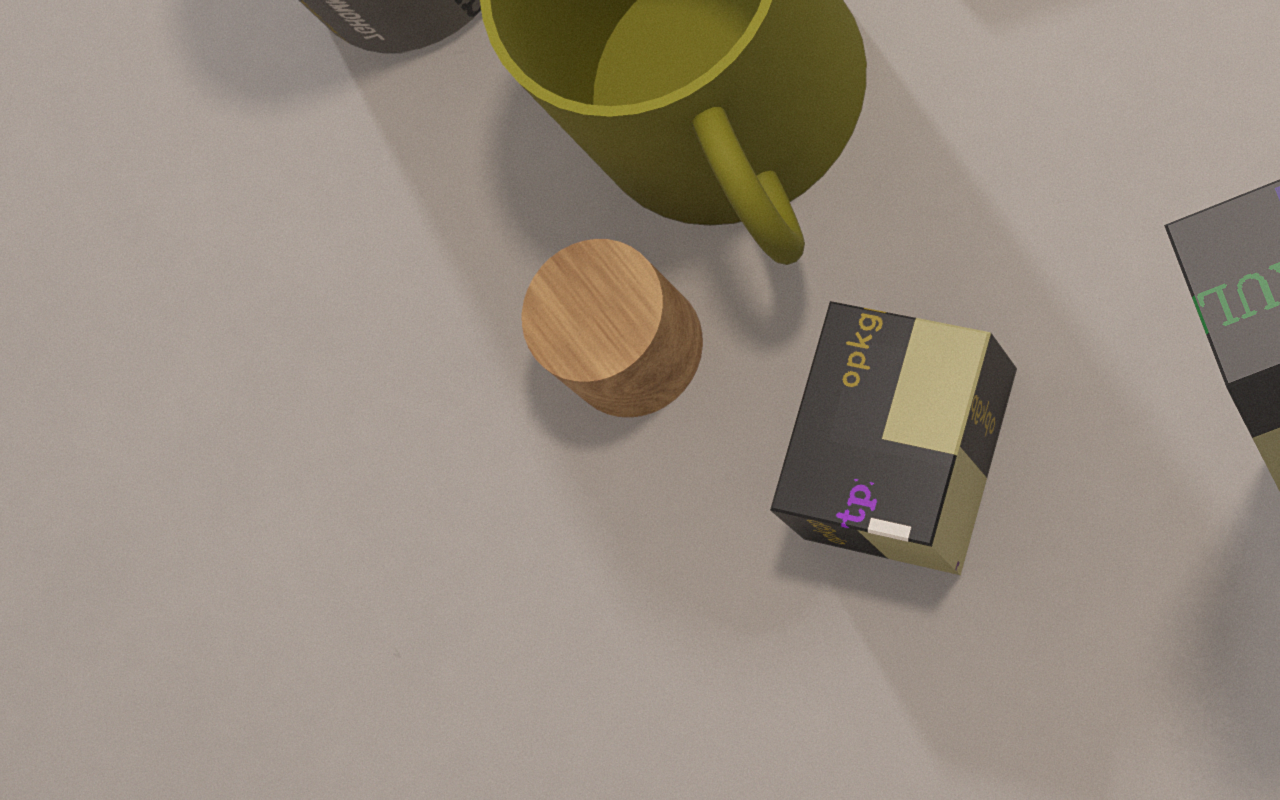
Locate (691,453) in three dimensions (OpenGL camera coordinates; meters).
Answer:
(0.015, -0.016, -0.889)

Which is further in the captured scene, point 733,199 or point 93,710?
point 93,710

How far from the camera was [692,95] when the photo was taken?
81.9 centimetres

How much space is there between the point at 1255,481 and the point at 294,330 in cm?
30.5

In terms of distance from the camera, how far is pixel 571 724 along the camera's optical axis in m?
0.88

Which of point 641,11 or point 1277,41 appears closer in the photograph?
point 1277,41

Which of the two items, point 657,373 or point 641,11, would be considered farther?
point 641,11

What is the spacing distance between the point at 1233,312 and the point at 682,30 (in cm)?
31.2

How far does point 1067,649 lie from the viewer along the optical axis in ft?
2.74

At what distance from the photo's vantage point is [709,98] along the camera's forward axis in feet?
2.71

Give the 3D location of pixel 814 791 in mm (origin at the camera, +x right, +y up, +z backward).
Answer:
(49, -111, -848)

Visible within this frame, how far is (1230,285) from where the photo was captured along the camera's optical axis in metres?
0.65

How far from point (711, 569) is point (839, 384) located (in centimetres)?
7.4

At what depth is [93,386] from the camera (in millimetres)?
963

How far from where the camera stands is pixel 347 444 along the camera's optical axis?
3.042 ft

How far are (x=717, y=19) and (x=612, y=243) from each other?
0.09 metres

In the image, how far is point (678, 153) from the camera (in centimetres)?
85.1
